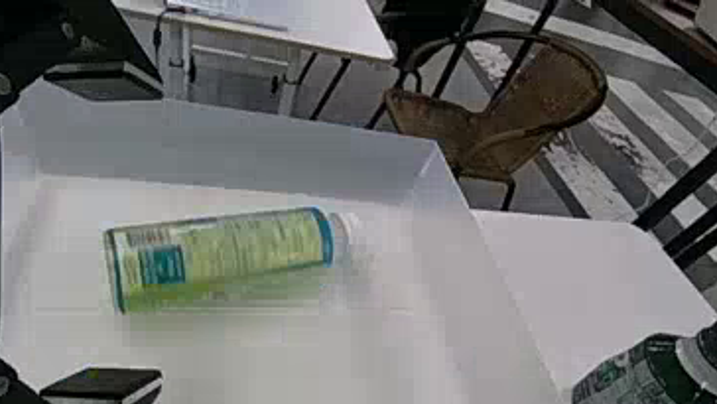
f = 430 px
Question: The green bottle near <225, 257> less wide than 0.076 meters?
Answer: yes

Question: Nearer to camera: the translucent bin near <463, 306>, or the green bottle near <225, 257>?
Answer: green bottle

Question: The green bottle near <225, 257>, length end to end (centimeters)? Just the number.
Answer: 16.4

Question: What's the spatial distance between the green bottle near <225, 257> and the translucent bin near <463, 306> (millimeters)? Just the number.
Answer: 183

